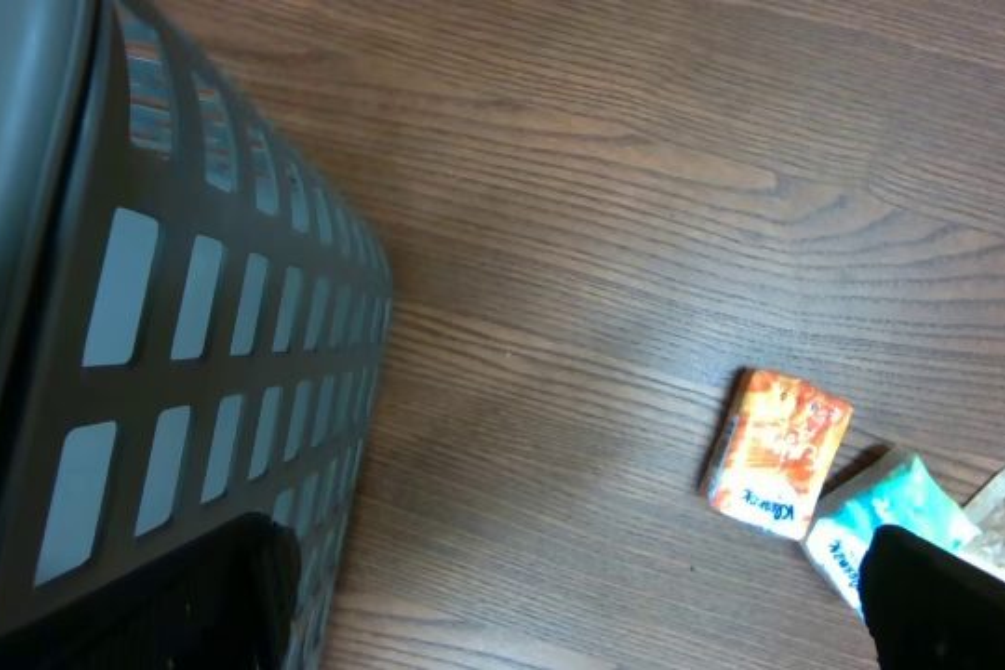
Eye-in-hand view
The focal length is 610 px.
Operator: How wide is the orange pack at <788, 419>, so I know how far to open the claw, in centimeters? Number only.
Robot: 5.5
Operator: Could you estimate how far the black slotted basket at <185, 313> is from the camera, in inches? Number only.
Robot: 4.8
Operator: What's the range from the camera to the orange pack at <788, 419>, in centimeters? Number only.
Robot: 30.5
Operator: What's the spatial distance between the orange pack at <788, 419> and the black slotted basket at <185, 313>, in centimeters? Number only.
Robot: 26.6
